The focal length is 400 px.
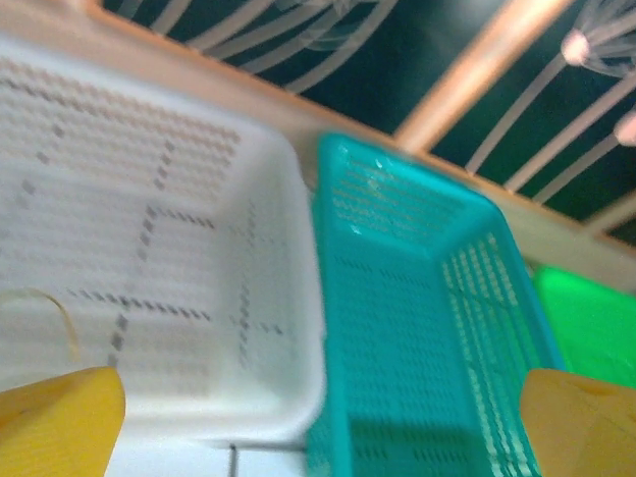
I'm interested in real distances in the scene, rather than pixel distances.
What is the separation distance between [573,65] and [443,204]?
0.615 feet

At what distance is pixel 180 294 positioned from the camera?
0.35 m

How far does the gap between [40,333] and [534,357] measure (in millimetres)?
431

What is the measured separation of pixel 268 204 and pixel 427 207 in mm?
225

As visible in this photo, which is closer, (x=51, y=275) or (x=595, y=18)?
(x=51, y=275)

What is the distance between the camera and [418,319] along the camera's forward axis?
1.547 ft

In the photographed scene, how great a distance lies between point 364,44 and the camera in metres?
0.37

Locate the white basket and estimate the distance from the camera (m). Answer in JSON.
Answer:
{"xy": [145, 251], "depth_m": 0.353}

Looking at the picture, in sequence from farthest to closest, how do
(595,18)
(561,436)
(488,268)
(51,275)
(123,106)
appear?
(488,268)
(595,18)
(123,106)
(51,275)
(561,436)

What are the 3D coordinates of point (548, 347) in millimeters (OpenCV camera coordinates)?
(227, 107, 393)

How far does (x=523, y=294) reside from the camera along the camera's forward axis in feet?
1.42

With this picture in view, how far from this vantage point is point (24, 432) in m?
0.06

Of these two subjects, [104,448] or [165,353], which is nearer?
[104,448]

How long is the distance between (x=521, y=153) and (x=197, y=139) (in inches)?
14.59

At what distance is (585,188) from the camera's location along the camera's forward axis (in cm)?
53.3

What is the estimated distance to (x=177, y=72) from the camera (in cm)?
37.9

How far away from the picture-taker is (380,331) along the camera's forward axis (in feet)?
1.42

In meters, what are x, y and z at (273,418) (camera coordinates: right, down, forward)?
(-0.025, 0.102, 0.227)
